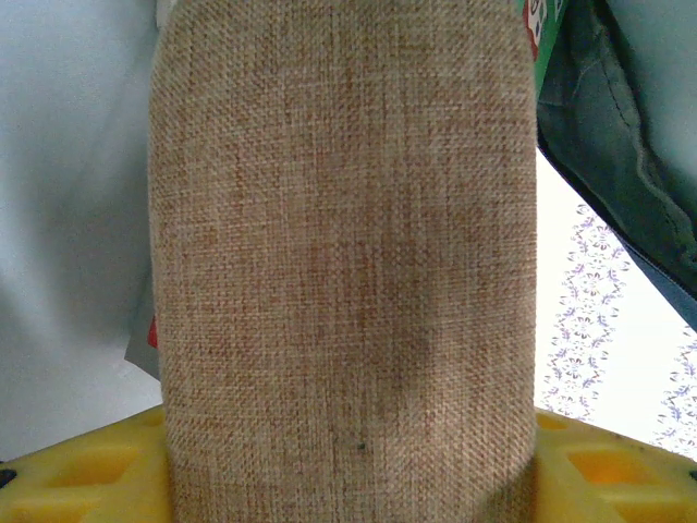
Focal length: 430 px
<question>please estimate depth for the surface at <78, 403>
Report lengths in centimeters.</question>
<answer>Approximately 14.3 centimeters.</answer>
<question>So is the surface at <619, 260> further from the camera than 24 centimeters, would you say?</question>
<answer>Yes.</answer>
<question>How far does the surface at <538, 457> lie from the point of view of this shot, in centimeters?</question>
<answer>Approximately 7.1 centimeters.</answer>
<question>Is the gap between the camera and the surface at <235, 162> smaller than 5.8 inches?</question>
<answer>Yes.</answer>
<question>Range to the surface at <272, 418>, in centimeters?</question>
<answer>Approximately 6.5 centimeters.</answer>
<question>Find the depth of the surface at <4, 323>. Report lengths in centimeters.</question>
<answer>Approximately 12.2 centimeters.</answer>
